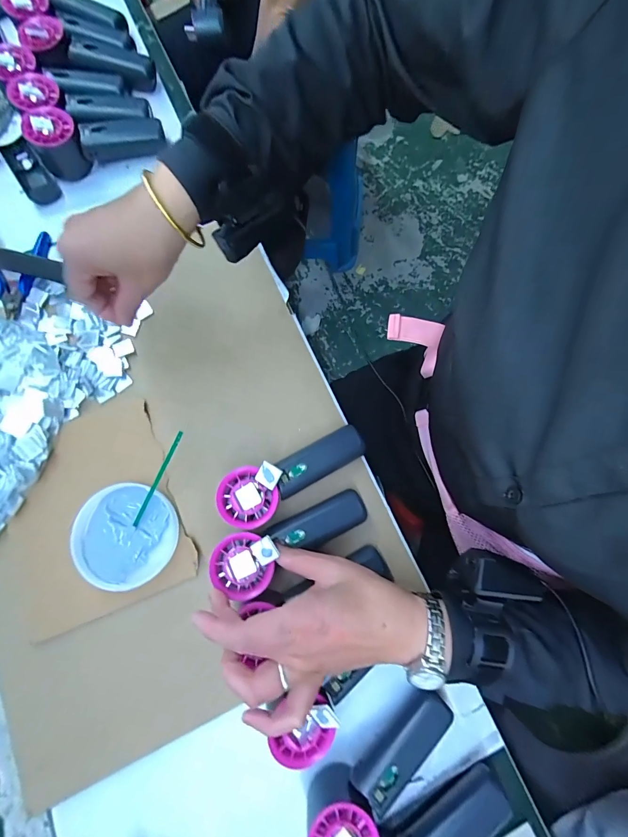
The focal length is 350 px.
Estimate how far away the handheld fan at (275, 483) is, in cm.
36.2
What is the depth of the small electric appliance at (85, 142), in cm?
45.2
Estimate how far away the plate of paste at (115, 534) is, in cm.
36.7
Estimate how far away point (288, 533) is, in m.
0.320
